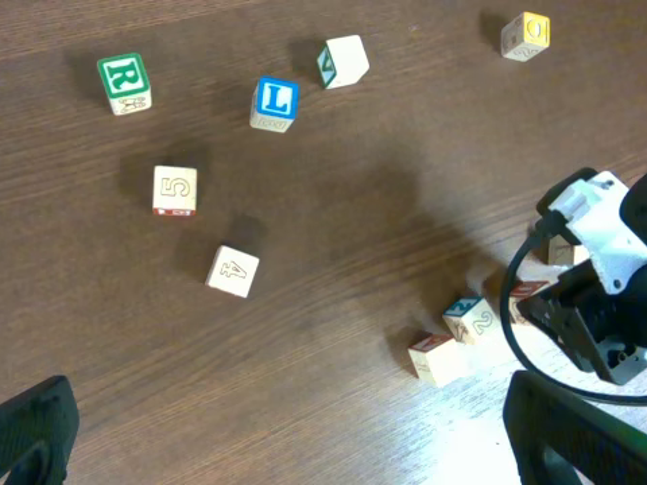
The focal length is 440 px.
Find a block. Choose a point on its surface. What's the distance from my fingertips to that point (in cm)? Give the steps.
Where the fingertips would meet: pixel (289, 398), depth ≈ 9.5 cm
Block: pixel (123, 69), depth ≈ 31.1 cm
Ahead = object depth - fingertip depth = 31.1 - 9.5 = 21.6 cm
Right of the fingertips ≈ -12.1 cm
Down from the fingertips ≈ -15.8 cm
Straight-line distance = √(ahead² + right² + down²) = √(21.6² + (-12.1)² + (-15.8)²) = 29.4 cm
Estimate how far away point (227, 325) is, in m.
0.34
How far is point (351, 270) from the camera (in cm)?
37.3
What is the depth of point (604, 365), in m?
0.28
